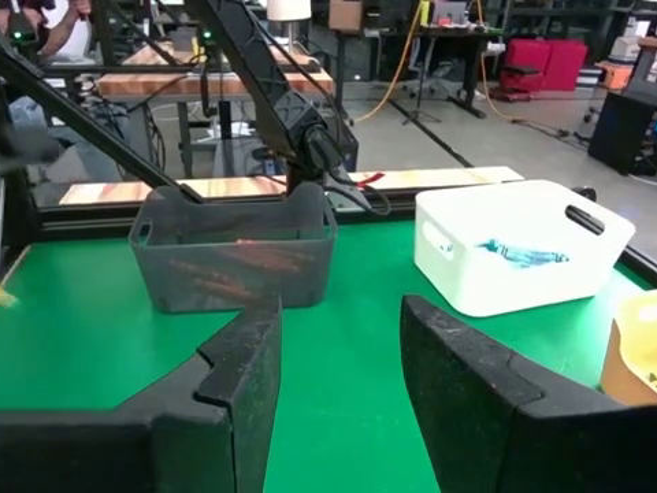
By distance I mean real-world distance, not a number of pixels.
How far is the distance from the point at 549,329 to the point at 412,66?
13.570 feet

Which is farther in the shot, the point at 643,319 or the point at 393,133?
the point at 393,133

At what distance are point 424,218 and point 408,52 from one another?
12.897 ft

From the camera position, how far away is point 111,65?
1540mm

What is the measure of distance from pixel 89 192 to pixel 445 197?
1.733ft

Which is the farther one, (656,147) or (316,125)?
(656,147)

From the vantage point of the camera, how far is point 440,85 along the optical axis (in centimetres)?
449.6

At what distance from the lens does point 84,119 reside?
476 millimetres

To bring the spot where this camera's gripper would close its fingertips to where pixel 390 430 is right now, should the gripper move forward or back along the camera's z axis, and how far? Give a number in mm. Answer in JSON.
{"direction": "forward", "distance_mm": 224}

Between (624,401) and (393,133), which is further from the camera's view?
(393,133)

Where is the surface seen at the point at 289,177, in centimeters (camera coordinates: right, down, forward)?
(-5.2, -9.1, 58.4)

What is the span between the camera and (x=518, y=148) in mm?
3419

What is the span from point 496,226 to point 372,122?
3522 millimetres

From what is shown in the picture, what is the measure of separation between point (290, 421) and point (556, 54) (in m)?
5.420

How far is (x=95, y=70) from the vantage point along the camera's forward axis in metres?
1.484

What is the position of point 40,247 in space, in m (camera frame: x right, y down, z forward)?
(-0.356, 0.001, 0.530)

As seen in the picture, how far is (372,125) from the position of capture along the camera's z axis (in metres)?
3.829

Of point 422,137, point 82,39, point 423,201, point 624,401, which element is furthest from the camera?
point 422,137

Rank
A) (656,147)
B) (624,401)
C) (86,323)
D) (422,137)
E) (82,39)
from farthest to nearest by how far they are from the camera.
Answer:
(422,137) → (656,147) → (82,39) → (86,323) → (624,401)

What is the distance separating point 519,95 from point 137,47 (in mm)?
3994

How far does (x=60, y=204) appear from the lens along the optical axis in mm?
585

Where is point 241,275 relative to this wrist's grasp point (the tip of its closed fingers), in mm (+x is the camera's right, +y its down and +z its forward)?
(-88, 10, 308)

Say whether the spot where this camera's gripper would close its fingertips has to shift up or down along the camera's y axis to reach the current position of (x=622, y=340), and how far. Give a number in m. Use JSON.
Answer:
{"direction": "down", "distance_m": 0.051}

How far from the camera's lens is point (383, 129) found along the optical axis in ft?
12.210

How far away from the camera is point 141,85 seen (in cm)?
143.4

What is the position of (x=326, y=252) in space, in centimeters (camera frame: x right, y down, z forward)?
(-0.2, 0.6, 42.3)

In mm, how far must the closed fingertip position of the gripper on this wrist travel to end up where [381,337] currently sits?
321
